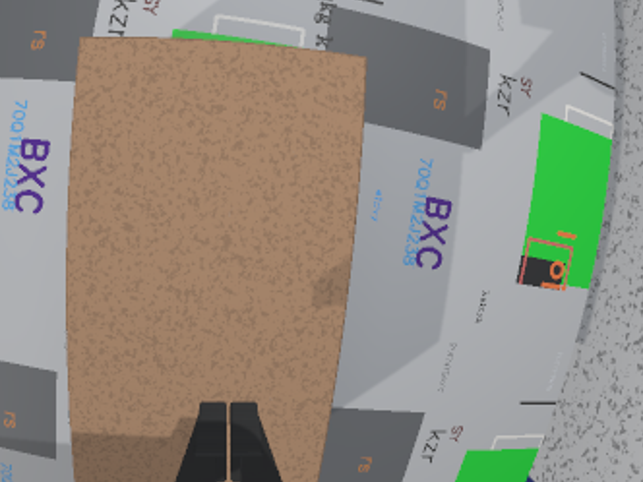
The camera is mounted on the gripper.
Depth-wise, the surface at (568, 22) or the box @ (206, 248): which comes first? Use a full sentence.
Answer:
Looking at the surface at (568, 22) and the box @ (206, 248), the camera sits closer to the box @ (206, 248).
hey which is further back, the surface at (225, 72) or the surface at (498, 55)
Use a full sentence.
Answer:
Between the surface at (498, 55) and the surface at (225, 72), the one that lies farther from the camera is the surface at (498, 55).
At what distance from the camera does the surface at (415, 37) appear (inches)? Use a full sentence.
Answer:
The range from the camera to the surface at (415, 37) is 8.3 inches.
